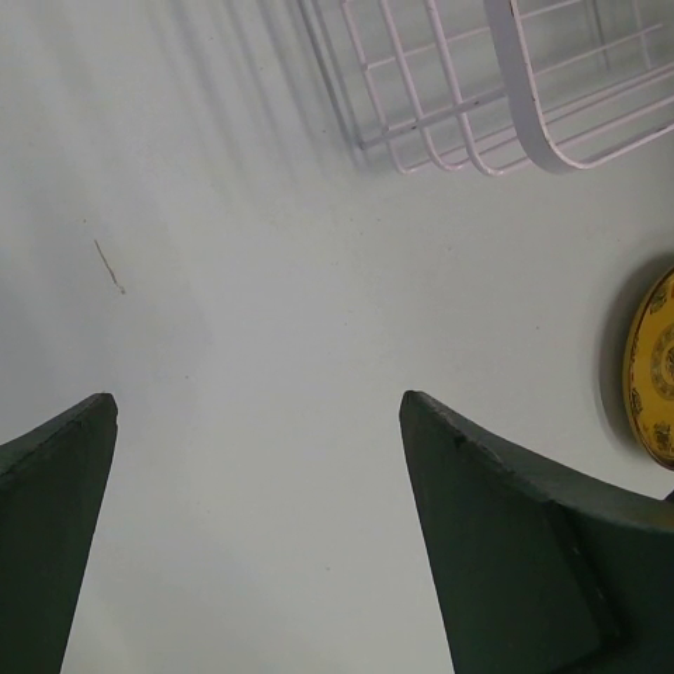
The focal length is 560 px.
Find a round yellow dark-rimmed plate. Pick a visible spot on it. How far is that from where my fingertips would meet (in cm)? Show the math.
Where the fingertips would meet: at (262, 389), depth ≈ 14.9 cm
Round yellow dark-rimmed plate: at (666, 358), depth ≈ 38.3 cm
Ahead = object depth − fingertip depth = 38.3 − 14.9 = 23.4 cm
Right of the fingertips ≈ 27.7 cm
Down from the fingertips ≈ 0.8 cm
Straight-line distance = √(ahead² + right² + down²) = √(23.4² + 27.7² + 0.8²) = 36.3 cm
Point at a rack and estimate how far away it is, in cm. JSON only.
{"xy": [490, 84], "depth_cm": 30.8}
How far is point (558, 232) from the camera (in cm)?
33.9
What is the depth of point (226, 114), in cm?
24.9
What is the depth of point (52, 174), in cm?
22.1
